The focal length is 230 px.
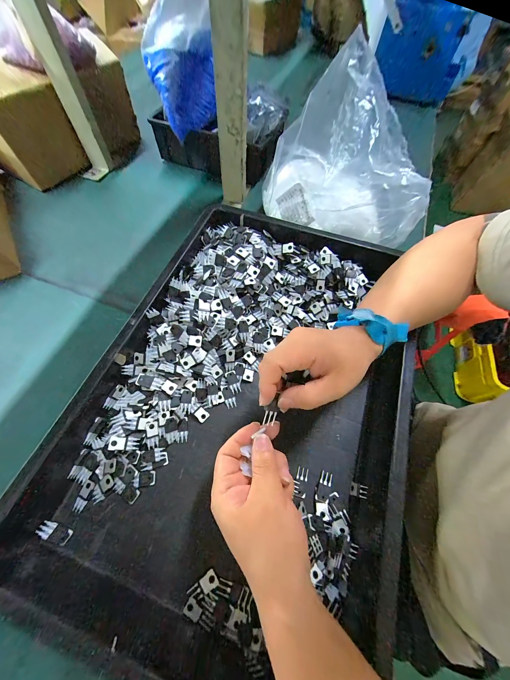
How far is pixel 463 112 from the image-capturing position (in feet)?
5.477

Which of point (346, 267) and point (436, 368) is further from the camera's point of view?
point (436, 368)

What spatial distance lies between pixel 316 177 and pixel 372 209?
245 millimetres

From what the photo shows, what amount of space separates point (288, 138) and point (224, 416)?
0.505 m

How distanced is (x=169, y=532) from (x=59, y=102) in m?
0.843

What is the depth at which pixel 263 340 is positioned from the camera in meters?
0.368

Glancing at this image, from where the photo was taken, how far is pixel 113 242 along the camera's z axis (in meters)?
0.654

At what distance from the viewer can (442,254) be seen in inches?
11.62

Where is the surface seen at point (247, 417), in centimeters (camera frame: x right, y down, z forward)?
(-1.2, 11.5, 33.4)

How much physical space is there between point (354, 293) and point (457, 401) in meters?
1.230

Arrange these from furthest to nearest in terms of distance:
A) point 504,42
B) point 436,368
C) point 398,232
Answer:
point 504,42, point 436,368, point 398,232

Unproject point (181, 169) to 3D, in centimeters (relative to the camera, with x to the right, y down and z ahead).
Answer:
(-19.7, -45.0, 64.0)

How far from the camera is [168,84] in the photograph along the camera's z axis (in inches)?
20.82

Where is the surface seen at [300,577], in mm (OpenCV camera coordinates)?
(33, 176, 164)

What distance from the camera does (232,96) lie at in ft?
1.372

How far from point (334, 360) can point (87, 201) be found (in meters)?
0.730

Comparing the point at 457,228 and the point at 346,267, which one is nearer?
the point at 457,228

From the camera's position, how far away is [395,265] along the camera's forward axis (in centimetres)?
32.4

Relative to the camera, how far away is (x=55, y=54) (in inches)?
17.80

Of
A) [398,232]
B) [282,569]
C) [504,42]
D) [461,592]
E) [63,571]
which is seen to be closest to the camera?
[282,569]

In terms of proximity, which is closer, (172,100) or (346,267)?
(346,267)

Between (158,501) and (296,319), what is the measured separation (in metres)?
0.319

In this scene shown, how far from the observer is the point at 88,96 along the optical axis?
0.571 m
